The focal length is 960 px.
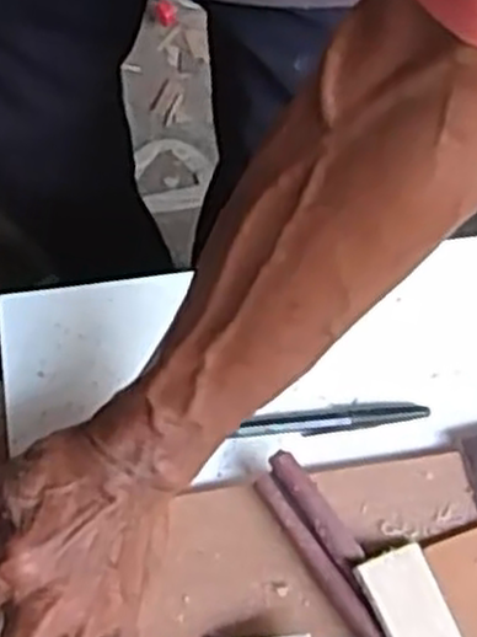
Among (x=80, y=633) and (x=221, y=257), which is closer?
(x=221, y=257)

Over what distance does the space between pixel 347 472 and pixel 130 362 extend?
0.128 m

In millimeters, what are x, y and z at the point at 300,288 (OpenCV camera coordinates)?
(22, -11, 348)

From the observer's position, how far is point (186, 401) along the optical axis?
40.3 cm

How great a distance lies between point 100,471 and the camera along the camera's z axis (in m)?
0.431

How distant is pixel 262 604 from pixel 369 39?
0.892 ft

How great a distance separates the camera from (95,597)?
422 mm

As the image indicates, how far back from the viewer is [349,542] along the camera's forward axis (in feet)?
1.509

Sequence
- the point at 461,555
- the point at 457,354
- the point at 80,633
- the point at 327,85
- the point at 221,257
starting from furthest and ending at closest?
1. the point at 457,354
2. the point at 461,555
3. the point at 80,633
4. the point at 221,257
5. the point at 327,85

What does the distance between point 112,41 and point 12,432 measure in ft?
1.003

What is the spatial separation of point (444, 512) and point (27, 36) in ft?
1.310

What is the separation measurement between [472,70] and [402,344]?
24.8cm

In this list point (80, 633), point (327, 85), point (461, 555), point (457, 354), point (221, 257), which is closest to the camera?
point (327, 85)

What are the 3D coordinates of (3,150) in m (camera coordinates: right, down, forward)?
(-0.183, -0.130, 0.734)

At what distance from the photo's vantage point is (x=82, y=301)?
0.517 metres

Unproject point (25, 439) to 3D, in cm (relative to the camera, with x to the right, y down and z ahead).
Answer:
(-11.1, 6.3, 48.9)

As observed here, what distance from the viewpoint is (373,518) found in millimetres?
475

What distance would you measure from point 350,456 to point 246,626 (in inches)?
4.01

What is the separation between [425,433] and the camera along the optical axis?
50.0 centimetres

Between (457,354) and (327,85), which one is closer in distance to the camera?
(327,85)

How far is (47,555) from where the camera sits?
16.04 inches

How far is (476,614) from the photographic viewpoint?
0.459 m
